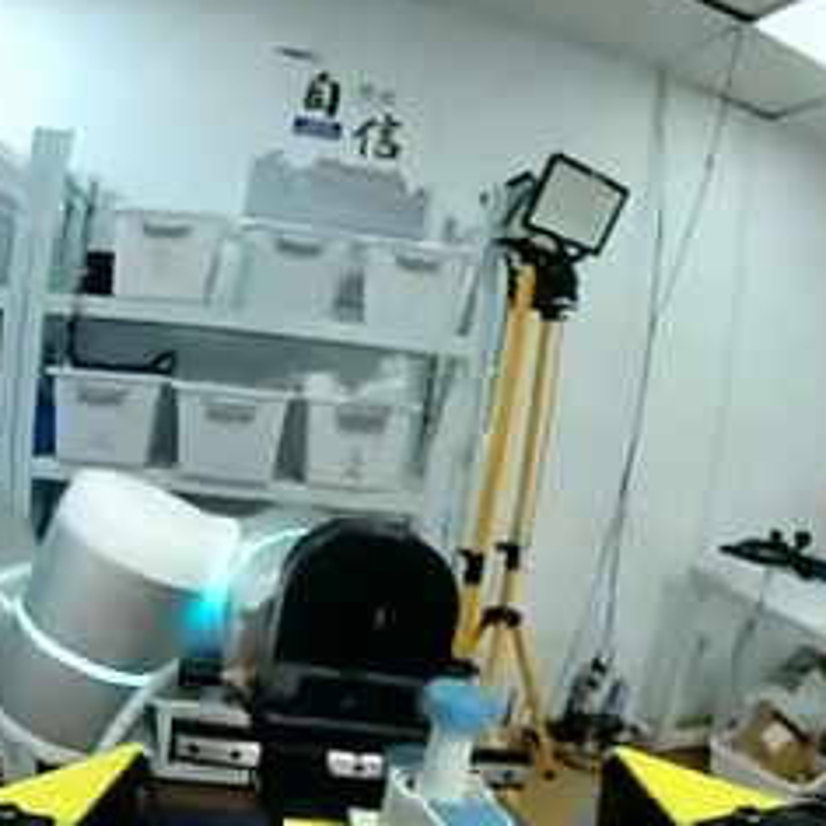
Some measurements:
Measured across, the small white box seen at (232, 428) comes to 0.24 m.
The small white box seen at (232, 428) is at a depth of 1.74 m.
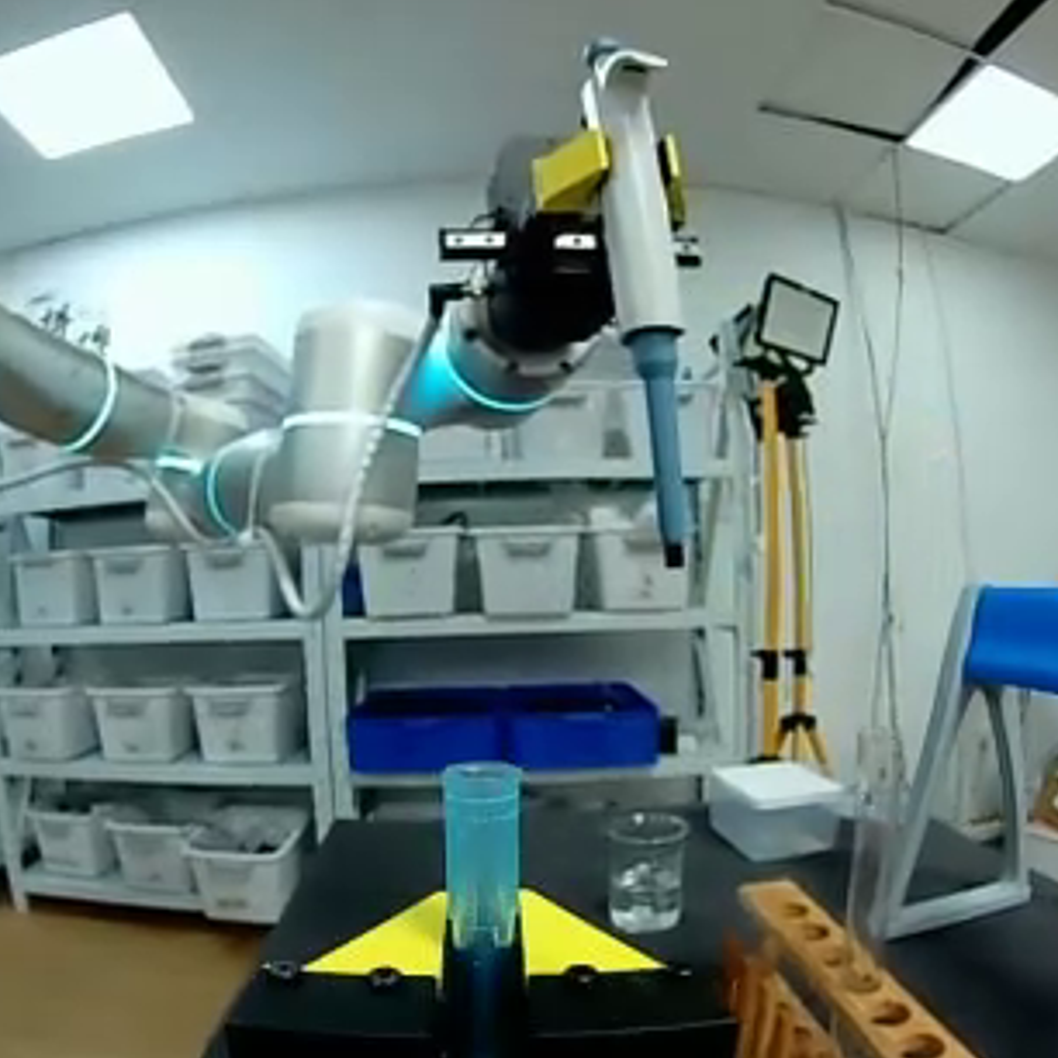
Measured across, the white box seen at (530, 561) comes to 0.24 m.
The white box seen at (530, 561) is at a depth of 1.89 m.
